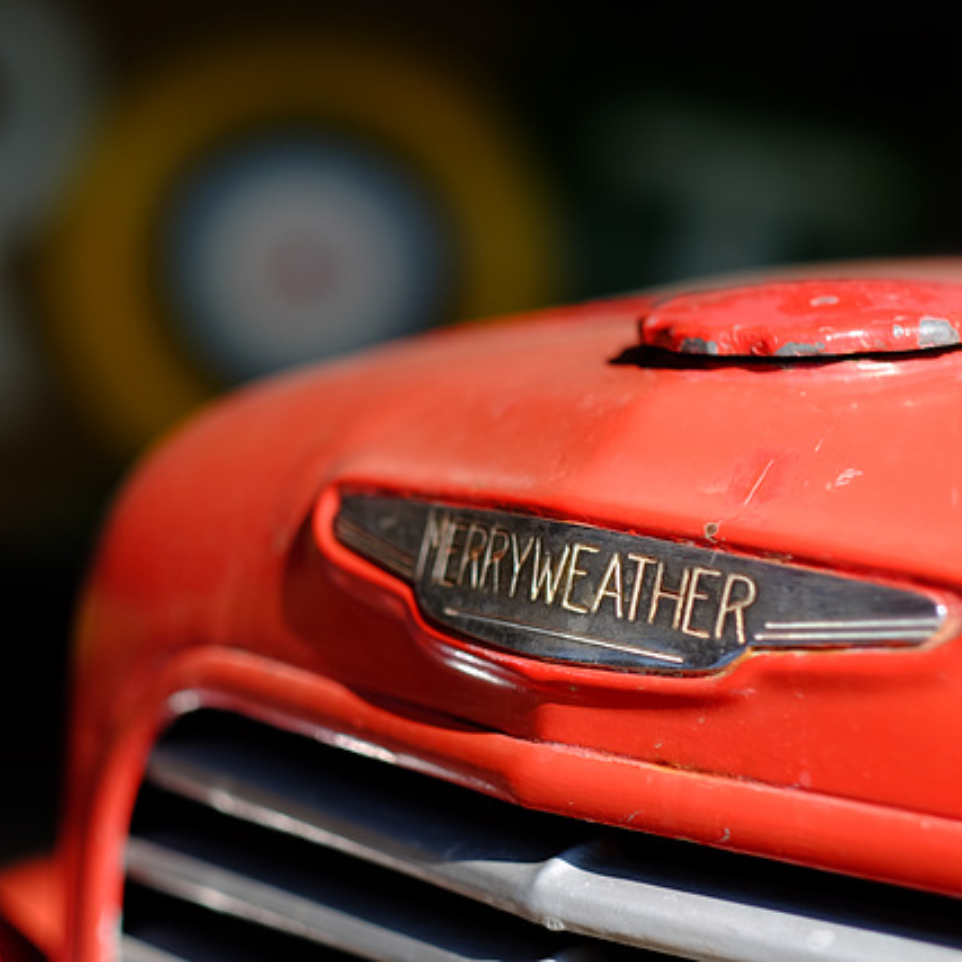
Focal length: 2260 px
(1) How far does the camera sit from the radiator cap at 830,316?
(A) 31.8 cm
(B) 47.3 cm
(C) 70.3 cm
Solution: (C) 70.3 cm
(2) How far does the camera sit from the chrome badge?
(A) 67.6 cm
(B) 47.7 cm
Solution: (A) 67.6 cm
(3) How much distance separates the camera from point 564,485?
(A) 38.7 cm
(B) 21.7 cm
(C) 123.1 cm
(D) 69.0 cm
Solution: (D) 69.0 cm
